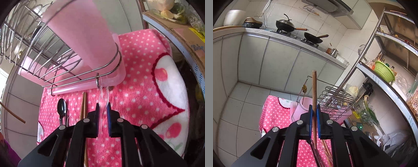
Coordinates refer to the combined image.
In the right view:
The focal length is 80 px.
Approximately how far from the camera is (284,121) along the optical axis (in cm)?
32.8

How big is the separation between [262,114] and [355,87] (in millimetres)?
800

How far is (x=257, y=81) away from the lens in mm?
883

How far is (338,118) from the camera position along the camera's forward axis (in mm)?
358

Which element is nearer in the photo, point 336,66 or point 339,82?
point 336,66

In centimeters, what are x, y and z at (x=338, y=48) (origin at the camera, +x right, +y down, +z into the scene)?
(48.6, -77.7, 141.8)

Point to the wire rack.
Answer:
[336,94]

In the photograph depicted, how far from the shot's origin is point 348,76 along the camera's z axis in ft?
2.177

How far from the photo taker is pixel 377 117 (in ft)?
2.019

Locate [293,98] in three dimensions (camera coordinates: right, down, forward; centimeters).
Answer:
(-32.5, 17.8, 118.1)

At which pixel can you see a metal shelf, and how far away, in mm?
(378,80), 412 mm

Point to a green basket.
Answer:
(384, 72)

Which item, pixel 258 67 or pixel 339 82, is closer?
pixel 258 67

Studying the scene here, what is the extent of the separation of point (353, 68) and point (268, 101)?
27.07 inches

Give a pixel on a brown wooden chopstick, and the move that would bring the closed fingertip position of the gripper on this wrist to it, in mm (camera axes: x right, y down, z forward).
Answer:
(314, 92), offset (0, -27, -25)

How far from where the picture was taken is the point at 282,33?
2.650ft

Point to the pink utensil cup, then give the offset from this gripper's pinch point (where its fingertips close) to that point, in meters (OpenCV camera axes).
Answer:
[301,107], offset (-0.043, 0.034, 0.123)

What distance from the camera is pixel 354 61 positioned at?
1072 mm

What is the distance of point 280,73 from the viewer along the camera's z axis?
3.058 ft

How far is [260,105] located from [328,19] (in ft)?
5.806

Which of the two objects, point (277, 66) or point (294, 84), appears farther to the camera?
point (294, 84)

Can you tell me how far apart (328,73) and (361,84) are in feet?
1.642
